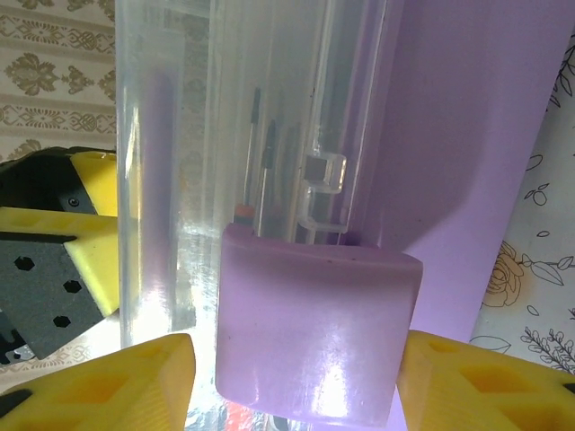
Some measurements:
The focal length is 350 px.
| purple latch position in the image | column 314, row 314 |
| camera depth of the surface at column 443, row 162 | 10.1 cm |
